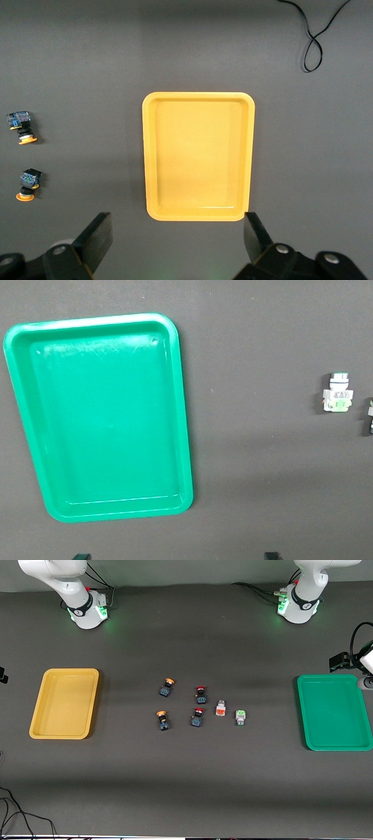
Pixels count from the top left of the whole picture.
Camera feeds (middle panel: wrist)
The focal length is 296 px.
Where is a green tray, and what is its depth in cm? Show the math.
Pixel: (100, 416)
Endpoints: (89, 318), (108, 519)
Size in the image = sqrt((108 - 89)**2 + (519 - 318)**2) = 202 px
Physical size ~ 33.5 cm
Depth = focal length * physical size / size in the image = 296 * 33.5 / 202 = 49.1 cm
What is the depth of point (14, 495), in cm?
54.6
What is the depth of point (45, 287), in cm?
44.2
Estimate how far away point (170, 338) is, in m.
0.437
